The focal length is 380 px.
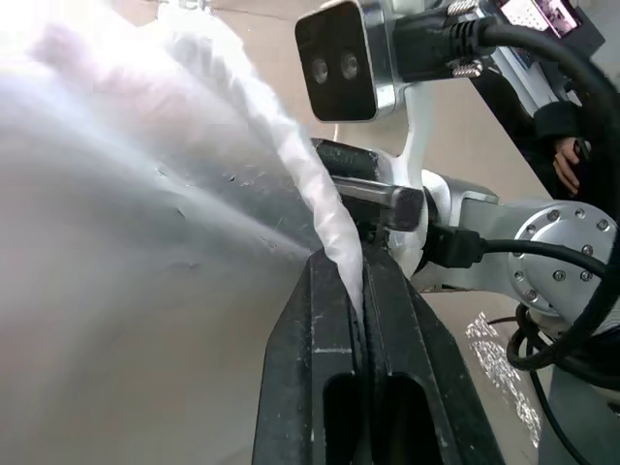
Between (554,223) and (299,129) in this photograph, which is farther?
(554,223)

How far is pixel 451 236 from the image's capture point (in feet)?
0.56

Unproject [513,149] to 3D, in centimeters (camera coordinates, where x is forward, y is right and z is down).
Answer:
(61.7, 33.2, -13.8)

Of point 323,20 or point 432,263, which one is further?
point 432,263

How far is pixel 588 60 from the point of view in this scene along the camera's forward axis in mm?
93

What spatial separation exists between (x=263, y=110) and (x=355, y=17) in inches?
1.75

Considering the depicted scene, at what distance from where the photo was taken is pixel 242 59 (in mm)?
99

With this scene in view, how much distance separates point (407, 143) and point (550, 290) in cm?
10.8

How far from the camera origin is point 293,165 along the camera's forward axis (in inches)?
3.48

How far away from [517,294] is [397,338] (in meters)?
0.15

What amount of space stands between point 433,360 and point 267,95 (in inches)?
2.87

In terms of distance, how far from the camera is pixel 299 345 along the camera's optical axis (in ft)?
0.20

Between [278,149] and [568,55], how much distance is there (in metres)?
0.07

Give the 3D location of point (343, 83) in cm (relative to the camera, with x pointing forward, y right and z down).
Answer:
(12.4, 1.1, -4.9)

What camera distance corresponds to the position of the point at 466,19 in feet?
0.33

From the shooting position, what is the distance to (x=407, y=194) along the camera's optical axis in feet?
0.35

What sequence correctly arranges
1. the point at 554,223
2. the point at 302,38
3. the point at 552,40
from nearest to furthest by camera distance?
the point at 552,40
the point at 302,38
the point at 554,223

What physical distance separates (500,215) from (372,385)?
155 millimetres

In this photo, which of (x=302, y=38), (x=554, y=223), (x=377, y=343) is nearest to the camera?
(x=377, y=343)

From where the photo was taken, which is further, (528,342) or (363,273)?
(528,342)

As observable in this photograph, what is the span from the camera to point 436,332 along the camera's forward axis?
6.5 centimetres

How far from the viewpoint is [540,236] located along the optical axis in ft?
0.59

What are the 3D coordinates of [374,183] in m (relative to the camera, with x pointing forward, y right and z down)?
(0.114, 0.019, -0.015)
